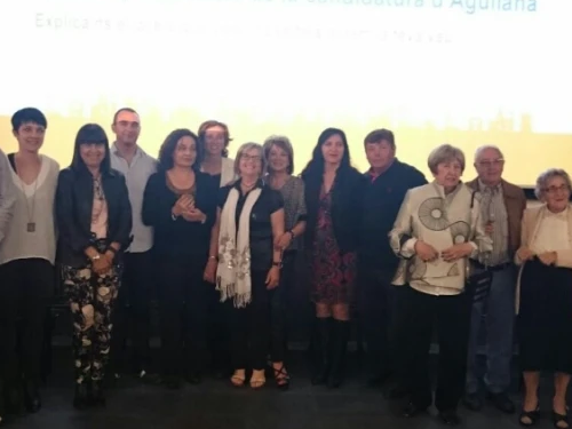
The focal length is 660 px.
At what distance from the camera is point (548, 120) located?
5037mm

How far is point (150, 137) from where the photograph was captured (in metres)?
4.80

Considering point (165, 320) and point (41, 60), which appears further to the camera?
point (41, 60)

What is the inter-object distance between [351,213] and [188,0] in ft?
6.81

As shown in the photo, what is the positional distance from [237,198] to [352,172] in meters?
0.70

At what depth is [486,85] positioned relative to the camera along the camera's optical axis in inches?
195

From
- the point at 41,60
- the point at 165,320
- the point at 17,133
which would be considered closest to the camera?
the point at 17,133

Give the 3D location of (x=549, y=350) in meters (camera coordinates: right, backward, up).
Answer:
(1.40, -3.54, -0.72)

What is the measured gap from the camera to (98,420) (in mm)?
3389

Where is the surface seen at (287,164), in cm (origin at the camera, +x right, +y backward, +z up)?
(1, -393, 30)

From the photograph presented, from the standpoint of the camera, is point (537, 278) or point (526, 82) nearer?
point (537, 278)

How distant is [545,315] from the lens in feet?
11.6

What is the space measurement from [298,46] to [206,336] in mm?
2171

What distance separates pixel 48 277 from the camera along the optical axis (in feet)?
11.0

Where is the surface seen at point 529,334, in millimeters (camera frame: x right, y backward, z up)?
(1302, -3575, -645)

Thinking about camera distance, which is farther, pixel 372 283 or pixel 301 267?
pixel 301 267

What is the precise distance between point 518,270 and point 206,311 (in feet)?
6.09

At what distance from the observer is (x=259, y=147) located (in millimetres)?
3777

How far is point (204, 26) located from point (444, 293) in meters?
2.61

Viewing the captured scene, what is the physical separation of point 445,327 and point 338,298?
69 centimetres

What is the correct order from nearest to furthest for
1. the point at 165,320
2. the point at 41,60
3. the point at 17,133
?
the point at 17,133 → the point at 165,320 → the point at 41,60

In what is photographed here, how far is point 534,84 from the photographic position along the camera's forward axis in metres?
5.00

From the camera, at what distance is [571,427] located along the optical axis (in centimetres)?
357
